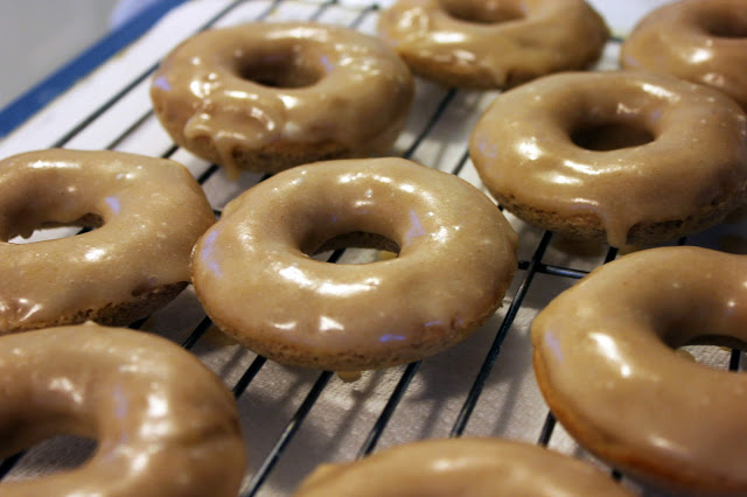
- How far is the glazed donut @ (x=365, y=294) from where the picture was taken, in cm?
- about 30.9 centimetres
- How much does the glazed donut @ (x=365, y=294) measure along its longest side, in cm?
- about 8.4 centimetres
